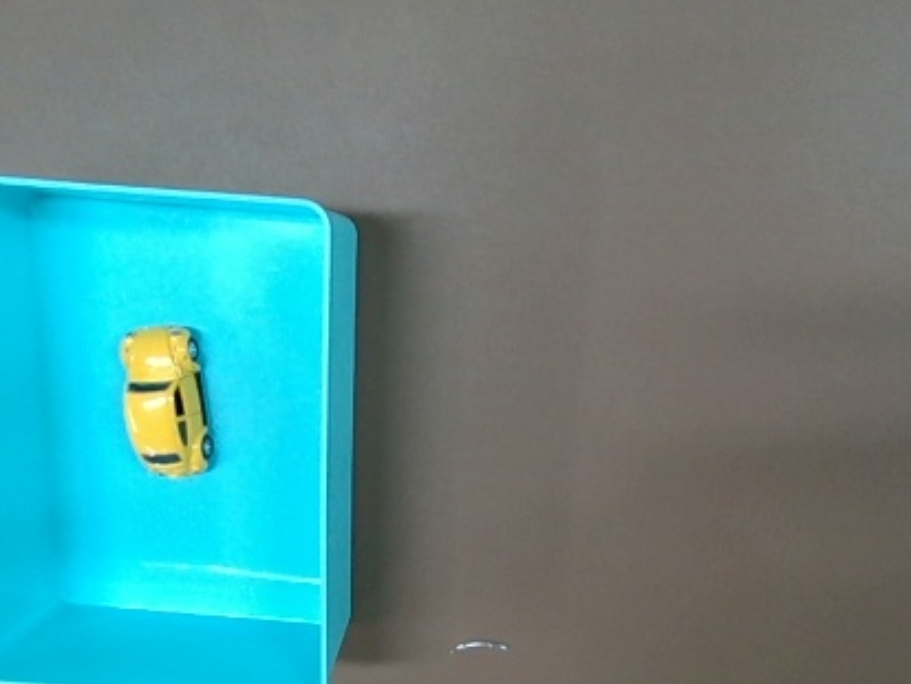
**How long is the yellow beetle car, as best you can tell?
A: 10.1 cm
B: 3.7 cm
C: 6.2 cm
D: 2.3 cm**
A

